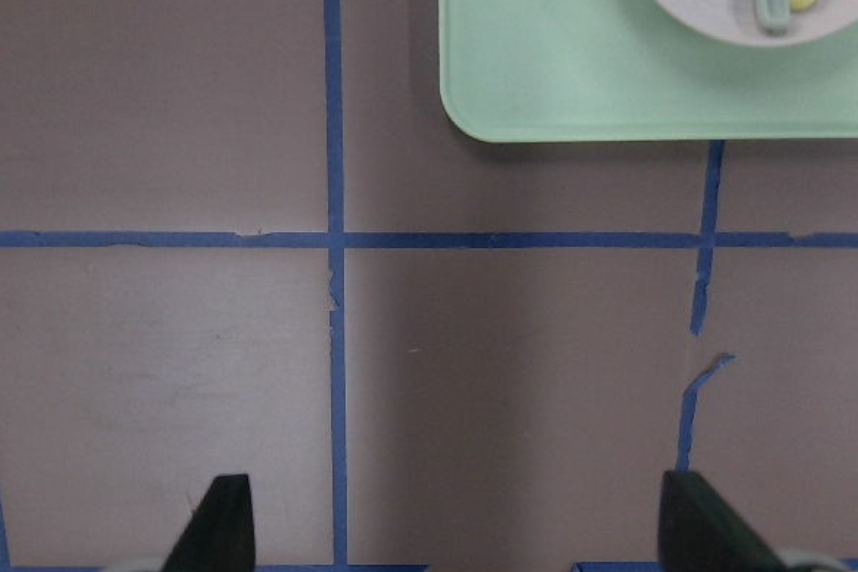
In the gripper's frame, what is the left/right and up/down move toward the plate at (717, 9) in cm?
16.7 to the right, 17.2 up
how far in front of the tool tip is the plate at (717, 9), along the approach
In cm, please.
28.6
